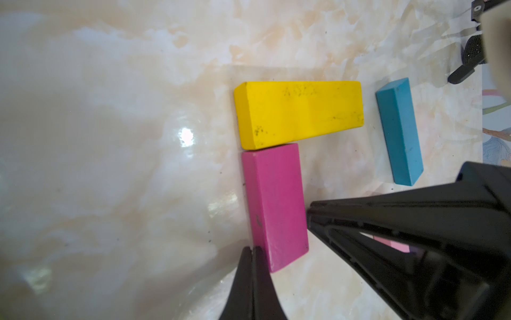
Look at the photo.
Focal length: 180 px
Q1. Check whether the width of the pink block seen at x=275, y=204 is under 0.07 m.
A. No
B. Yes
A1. B

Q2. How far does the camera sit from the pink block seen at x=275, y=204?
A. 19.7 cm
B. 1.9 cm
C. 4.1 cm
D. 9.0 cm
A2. D

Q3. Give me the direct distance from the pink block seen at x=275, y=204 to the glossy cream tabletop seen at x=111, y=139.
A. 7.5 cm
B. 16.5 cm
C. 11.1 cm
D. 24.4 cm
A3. A

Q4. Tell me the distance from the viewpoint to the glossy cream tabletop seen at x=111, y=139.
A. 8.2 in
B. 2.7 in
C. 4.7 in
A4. B

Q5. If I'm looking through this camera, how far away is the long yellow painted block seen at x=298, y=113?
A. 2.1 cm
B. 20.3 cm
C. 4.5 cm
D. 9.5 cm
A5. D

